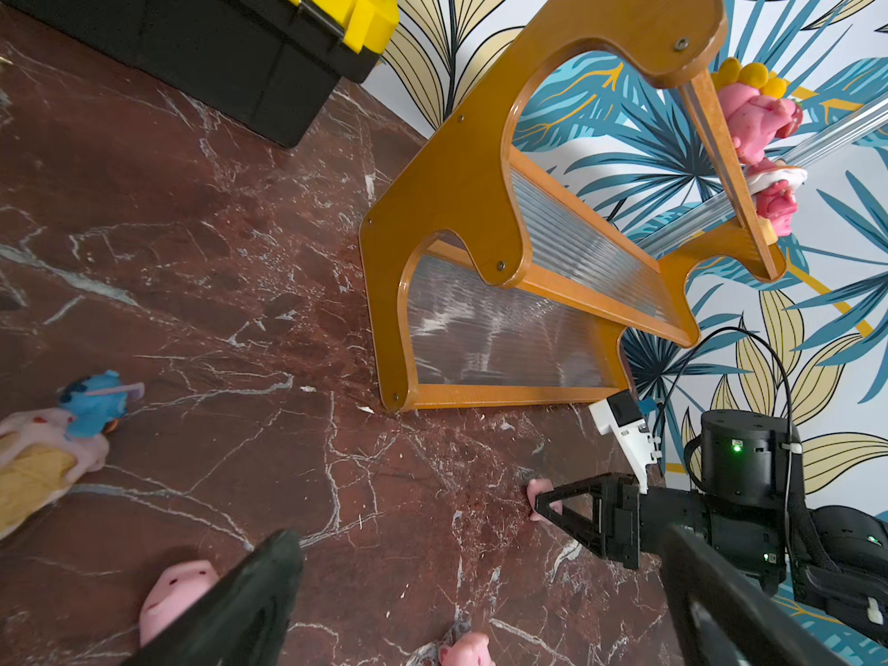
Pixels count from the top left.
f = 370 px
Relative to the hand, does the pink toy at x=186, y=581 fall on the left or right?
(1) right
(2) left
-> 2
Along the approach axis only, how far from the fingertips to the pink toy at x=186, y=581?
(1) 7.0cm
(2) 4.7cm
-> 2
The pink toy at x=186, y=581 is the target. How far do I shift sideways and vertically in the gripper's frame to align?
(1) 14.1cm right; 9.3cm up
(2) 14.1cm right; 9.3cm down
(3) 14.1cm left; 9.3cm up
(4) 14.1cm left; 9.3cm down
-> 4
